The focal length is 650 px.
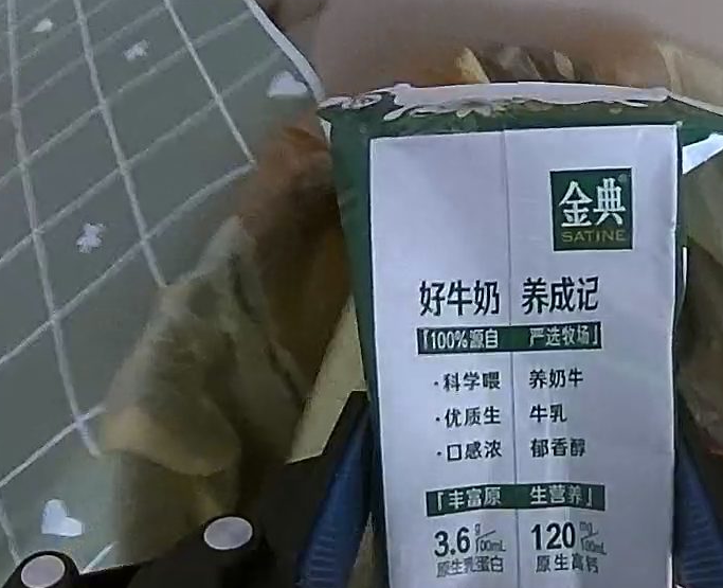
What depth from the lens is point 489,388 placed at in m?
0.103

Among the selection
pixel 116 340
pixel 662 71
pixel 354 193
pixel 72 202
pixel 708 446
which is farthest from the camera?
pixel 72 202

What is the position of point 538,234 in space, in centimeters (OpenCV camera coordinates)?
(2.8, -1.0, 10.3)

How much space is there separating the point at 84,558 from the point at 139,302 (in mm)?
91

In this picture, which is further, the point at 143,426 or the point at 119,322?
the point at 119,322

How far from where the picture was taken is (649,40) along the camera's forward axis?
153 mm

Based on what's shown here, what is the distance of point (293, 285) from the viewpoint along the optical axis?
15.3 cm

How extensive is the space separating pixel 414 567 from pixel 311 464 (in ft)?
0.077

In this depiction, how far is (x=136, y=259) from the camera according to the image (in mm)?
233

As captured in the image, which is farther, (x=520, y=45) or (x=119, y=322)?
(x=119, y=322)

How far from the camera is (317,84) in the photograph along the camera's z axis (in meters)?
0.243

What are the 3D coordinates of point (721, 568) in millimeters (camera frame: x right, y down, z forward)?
(44, 37, 70)

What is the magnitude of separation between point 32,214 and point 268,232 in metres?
0.169

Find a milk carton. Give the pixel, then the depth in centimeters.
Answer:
(519, 413), 10.1 centimeters

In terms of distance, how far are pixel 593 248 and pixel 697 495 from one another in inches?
1.67

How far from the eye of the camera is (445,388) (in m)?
0.105

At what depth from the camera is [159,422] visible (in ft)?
0.432

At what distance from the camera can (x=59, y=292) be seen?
0.784 feet
